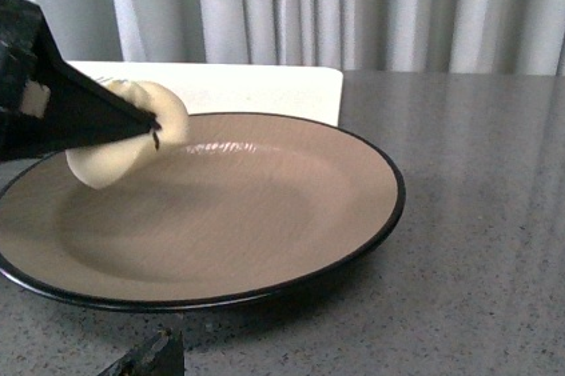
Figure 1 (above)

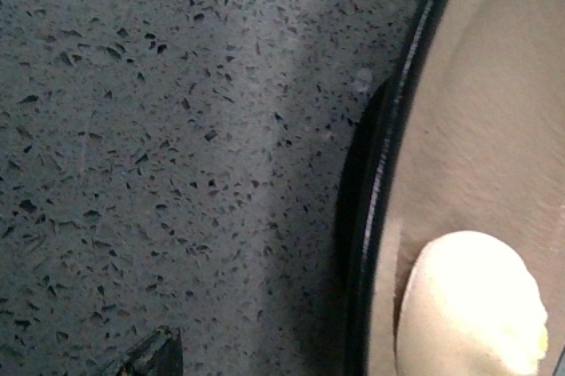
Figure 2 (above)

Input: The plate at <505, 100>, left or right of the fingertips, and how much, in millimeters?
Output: right 54
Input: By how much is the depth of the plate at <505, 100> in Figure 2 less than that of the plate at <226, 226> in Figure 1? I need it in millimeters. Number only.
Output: 120
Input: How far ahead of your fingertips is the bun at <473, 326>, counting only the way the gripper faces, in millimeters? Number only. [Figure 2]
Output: 33
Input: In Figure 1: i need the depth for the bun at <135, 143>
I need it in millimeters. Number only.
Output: 284
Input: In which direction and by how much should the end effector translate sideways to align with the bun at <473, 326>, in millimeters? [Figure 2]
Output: right 26
